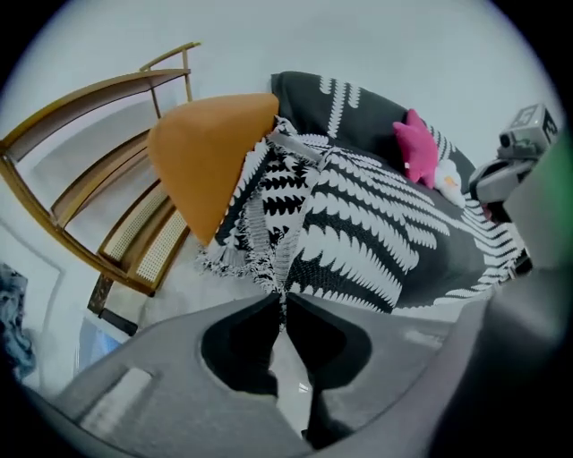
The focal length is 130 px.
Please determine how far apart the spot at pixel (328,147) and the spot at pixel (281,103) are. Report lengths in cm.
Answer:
27.0cm
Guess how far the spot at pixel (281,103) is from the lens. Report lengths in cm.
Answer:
43.8cm
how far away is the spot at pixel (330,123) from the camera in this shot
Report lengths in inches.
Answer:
19.8in
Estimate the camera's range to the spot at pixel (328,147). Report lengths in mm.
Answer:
480mm
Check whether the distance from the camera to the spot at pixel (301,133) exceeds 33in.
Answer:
no
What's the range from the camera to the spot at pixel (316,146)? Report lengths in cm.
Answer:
47.7cm
